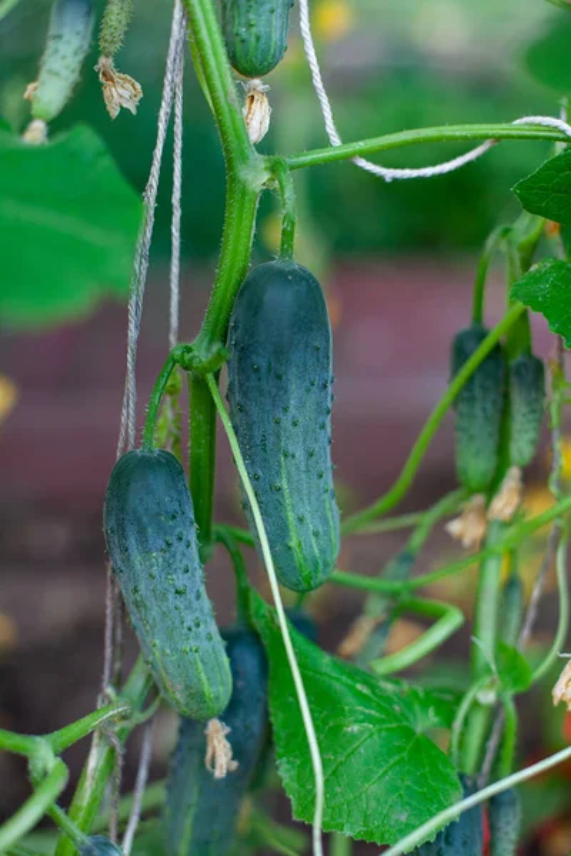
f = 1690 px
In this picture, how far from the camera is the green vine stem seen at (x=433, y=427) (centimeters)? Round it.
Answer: 65
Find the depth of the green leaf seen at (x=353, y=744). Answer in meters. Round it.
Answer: 0.58
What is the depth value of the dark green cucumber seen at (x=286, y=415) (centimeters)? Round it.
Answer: 52
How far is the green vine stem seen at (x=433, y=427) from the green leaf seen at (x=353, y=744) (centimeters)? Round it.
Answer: 14
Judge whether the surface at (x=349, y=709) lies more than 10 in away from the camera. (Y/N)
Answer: Y
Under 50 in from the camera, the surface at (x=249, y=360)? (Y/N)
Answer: Y
